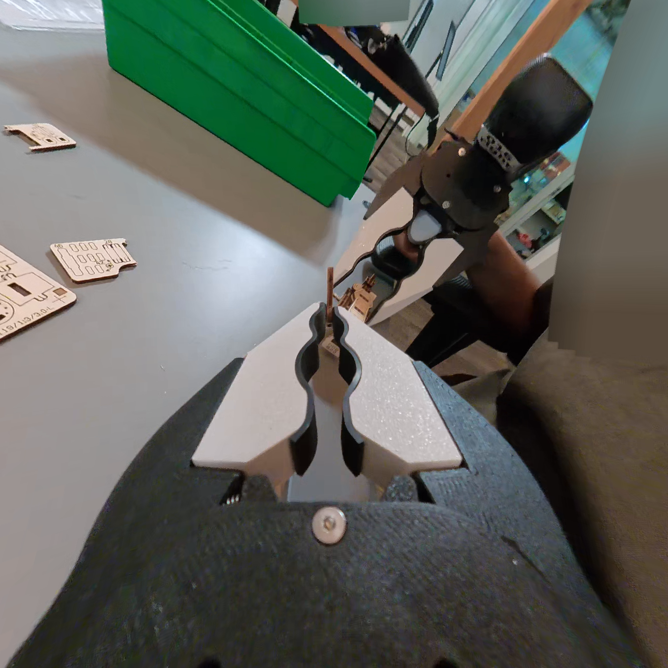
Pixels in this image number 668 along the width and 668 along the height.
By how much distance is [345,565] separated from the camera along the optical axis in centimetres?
4.5

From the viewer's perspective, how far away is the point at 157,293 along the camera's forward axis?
0.18 m

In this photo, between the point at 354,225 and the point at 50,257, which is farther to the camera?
the point at 354,225

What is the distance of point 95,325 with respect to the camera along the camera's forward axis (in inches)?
5.87

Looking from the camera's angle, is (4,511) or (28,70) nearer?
(4,511)

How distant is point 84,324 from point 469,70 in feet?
21.87

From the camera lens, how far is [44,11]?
279mm

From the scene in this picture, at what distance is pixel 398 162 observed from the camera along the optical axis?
3780mm

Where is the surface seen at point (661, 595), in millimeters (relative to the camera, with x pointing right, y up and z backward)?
(122, -97, -104)

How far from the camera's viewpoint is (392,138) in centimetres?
485.4

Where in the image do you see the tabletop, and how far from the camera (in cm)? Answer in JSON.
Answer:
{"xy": [181, 216], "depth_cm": 22.6}

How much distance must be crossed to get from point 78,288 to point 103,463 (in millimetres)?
98

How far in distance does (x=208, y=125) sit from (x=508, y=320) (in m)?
0.42

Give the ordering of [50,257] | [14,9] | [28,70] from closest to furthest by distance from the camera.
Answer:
[50,257], [28,70], [14,9]

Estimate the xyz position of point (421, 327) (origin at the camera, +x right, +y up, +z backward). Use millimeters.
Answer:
(533, 41, -1701)

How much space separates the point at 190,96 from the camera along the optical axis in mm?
299

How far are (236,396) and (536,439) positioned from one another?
198 millimetres

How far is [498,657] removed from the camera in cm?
3.7
